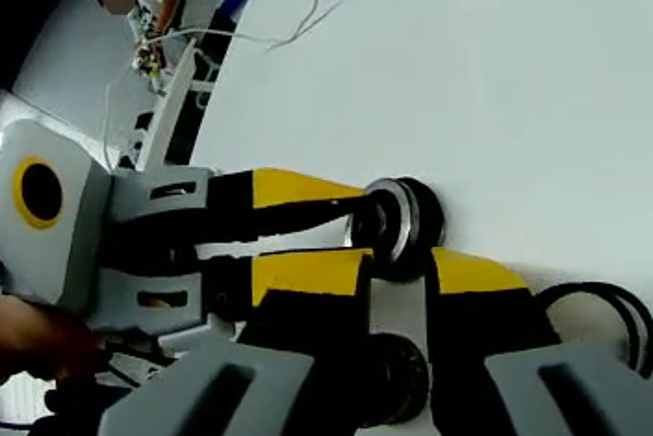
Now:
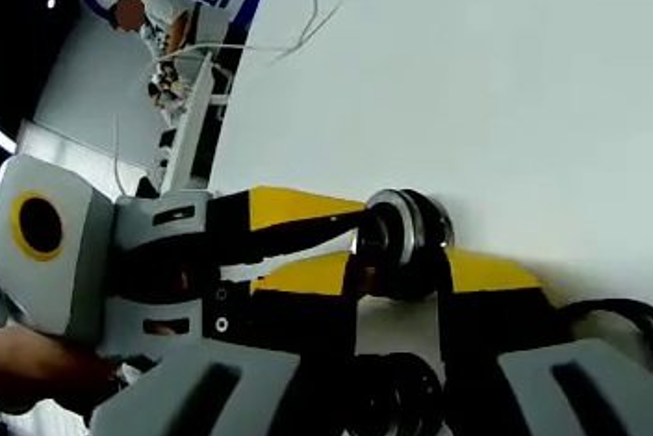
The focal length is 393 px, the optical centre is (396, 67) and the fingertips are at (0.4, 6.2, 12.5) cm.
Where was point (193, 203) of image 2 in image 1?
[195, 179]
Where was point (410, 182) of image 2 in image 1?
[407, 171]
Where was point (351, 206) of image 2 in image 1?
[350, 192]
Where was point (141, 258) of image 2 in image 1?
[137, 231]
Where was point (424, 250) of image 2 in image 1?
[418, 237]
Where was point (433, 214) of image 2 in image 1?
[430, 202]
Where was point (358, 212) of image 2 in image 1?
[358, 197]
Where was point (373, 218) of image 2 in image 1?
[373, 204]
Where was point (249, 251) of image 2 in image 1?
[249, 229]
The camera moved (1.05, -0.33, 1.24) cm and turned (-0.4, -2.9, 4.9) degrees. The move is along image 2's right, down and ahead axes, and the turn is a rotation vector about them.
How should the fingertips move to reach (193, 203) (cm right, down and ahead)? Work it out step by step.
Same point in image 1: (195, 179)
Lens distortion: too large to triangulate
Estimated depth ~ 15.1 cm
Right of the camera ~ -9.0 cm
Down from the camera ~ 6.0 cm
Offset = (right, down, depth) - fingertips = (-9.0, 6.0, 15.1) - (0.4, 6.2, 12.5) = (-9.4, -0.2, 2.6) cm
If I closed now, would that point be between the fingertips? no
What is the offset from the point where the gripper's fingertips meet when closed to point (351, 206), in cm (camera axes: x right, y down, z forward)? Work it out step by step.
Same point in image 1: (350, 192)
Lens distortion: small
Without the rotation = (350, 192) rotated by (0.4, 2.9, -4.9) degrees = (381, 191)
Shift in x = 381 - 351 = 30 px
Pixels from centre = 381 - 396 = -15 px
Depth = (focal length * move right - pixels from centre * move ahead) / shift = (393 * 1.05 - (-15) * 1.24) / 30 = (412.65 - (-18.6)) / 30 = 431.25 / 30 = 14.4 cm
Right of the camera ~ -1.7 cm
Down from the camera ~ 5.4 cm
Offset = (right, down, depth) - fingertips = (-1.7, 5.4, 14.4) - (0.4, 6.2, 12.5) = (-2.1, -0.8, 1.9) cm
If I closed now, would that point be between the fingertips? no
